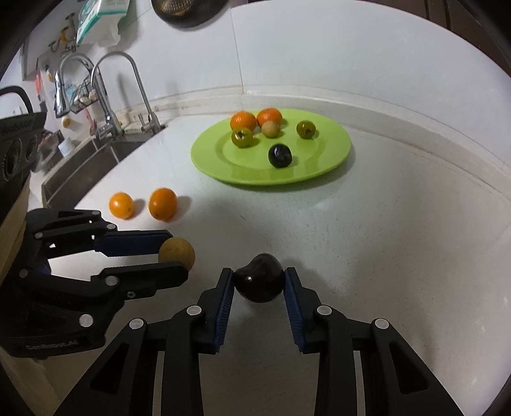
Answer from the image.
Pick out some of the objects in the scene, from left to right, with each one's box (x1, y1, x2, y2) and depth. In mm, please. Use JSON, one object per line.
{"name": "silver faucet", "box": [91, 51, 162, 134], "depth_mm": 397}
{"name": "small orange fruit", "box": [109, 192, 134, 220], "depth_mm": 190}
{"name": "small orange fruit", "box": [148, 188, 177, 221], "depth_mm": 179}
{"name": "green plate", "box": [191, 109, 351, 185], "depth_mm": 250}
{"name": "small orange fruit", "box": [230, 111, 257, 131], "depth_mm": 267}
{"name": "green round fruit", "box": [231, 128, 254, 148], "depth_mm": 247}
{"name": "small orange fruit", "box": [257, 108, 282, 127], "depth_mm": 271}
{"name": "green round fruit", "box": [296, 120, 316, 139], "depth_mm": 247}

